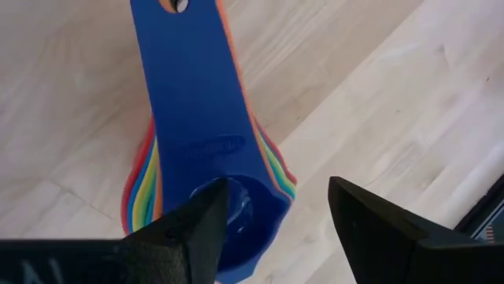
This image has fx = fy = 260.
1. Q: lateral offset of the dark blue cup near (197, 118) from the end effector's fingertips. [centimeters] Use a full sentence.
The left/right displacement of the dark blue cup near (197, 118) relative to the tool tip is 3 cm left.
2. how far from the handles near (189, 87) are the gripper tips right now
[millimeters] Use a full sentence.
Measured from the fingertips, the handles near (189, 87) is 54 mm away.
